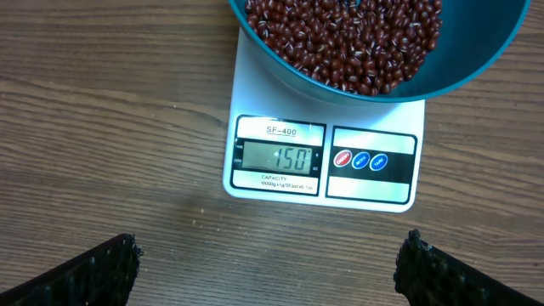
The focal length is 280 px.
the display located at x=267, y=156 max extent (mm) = 51
